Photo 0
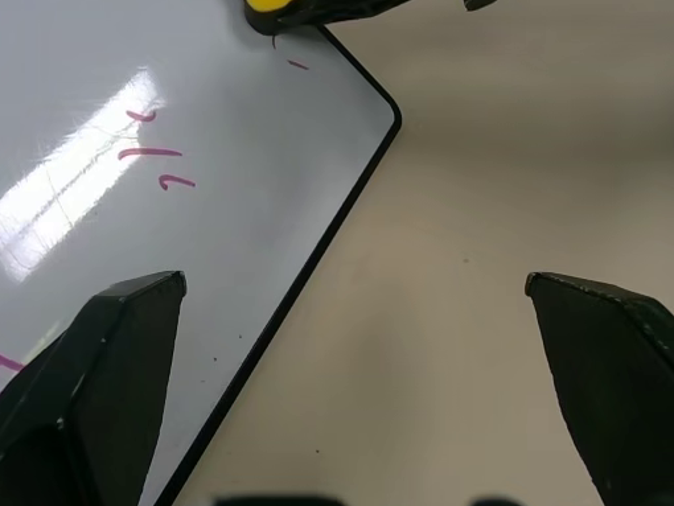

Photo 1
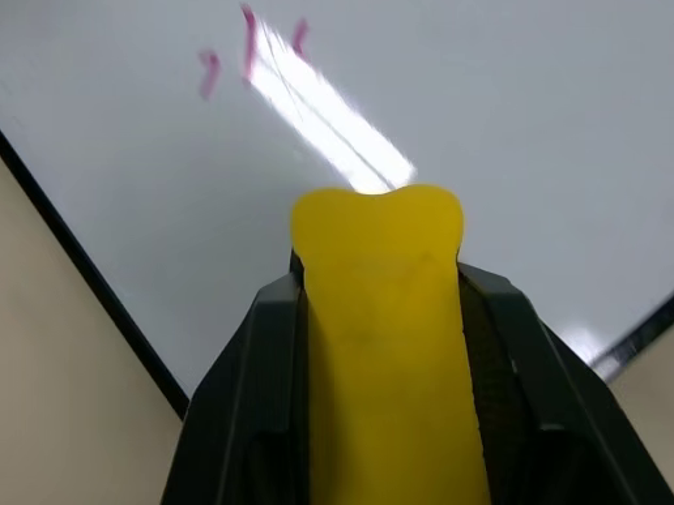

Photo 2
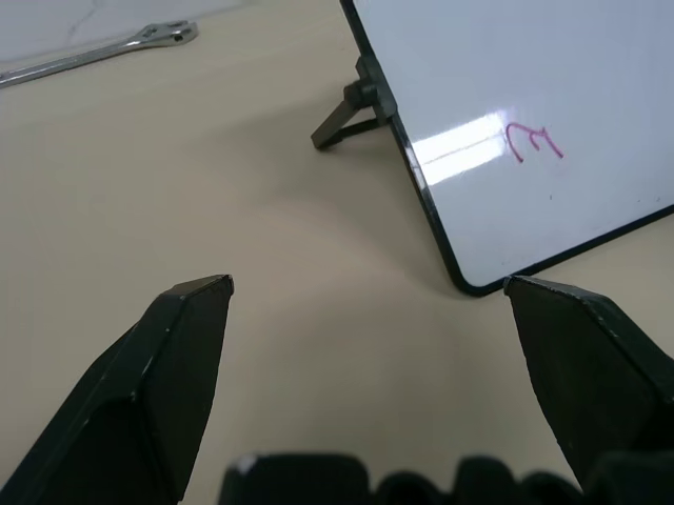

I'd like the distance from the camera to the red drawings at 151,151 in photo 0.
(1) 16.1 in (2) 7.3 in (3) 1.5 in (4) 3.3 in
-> 2
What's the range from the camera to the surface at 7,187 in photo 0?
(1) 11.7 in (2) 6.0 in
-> 2
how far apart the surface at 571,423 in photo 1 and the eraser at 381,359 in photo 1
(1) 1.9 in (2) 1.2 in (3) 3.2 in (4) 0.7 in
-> 2
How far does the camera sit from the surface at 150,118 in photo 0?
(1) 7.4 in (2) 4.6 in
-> 1
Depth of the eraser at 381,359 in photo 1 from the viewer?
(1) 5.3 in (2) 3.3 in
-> 2
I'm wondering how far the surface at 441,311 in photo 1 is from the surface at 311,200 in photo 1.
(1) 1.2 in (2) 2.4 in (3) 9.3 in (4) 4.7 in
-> 1
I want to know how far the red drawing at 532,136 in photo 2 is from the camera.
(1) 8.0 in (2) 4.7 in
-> 1
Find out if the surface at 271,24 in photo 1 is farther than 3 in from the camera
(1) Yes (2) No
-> 1
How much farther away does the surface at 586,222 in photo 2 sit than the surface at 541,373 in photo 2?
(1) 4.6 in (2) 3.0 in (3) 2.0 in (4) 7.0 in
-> 1
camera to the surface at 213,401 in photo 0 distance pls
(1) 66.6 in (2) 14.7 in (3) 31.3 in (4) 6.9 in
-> 4
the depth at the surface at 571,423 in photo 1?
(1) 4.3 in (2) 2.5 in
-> 2
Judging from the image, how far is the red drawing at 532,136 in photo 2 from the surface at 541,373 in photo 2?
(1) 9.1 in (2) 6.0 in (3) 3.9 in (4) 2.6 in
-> 2
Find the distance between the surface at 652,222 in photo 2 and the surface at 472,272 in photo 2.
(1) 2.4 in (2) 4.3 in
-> 2
